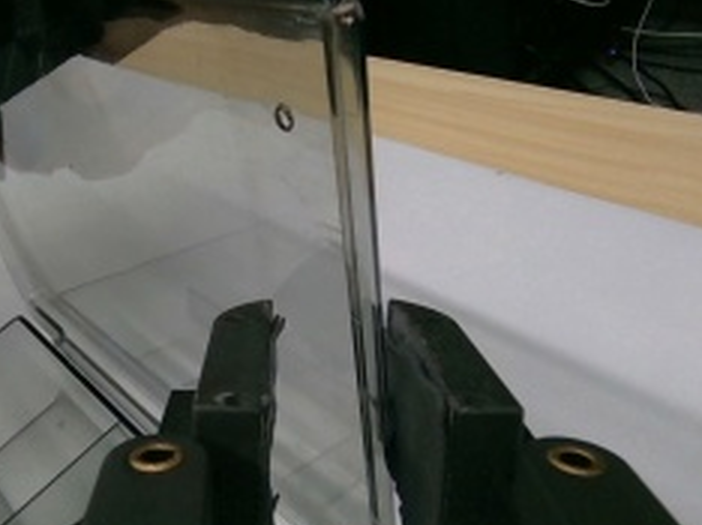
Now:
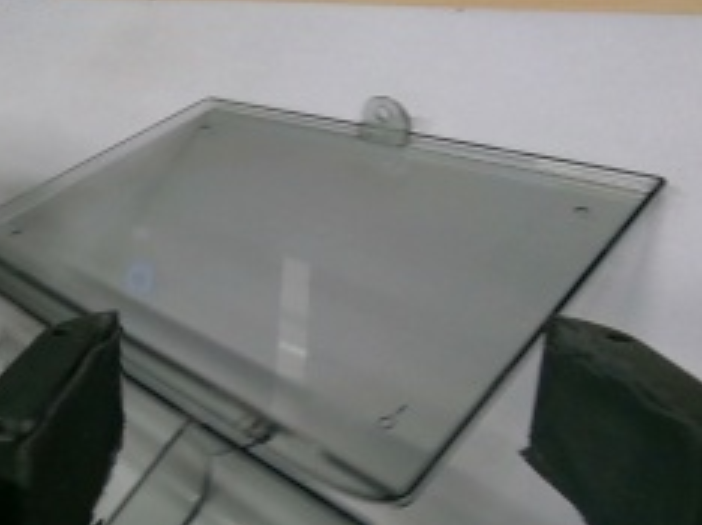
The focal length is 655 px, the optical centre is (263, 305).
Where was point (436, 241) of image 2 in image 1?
hidden
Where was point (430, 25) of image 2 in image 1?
[473, 182]
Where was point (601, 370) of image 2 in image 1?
on the gripper
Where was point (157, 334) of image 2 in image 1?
hidden
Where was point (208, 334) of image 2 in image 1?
hidden
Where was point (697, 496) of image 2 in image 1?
on the gripper
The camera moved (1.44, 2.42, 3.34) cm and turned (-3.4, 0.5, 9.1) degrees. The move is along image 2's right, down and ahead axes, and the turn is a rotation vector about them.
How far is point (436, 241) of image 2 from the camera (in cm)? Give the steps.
Match in image 1: hidden, so can't triangulate
Depth ≈ 19.3 cm
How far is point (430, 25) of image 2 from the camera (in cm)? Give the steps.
Match in image 1: (473, 182)
Lens distortion: small
Corrected for the turn = (473, 182) rotated by (3.4, -0.5, -9.1) degrees = (444, 110)
Shift in y = 110 − 25 = 85 px
Pixels from centre = 110 − 305 = -195 px
Depth = (focal length × move down − pixels from centre × move ahead) / shift = (655 × 2.42 − (-195) × 3.34) / 85 = (1585.1 − (-651.3)) / 85 = 2236.4 / 85 = 26.3 cm
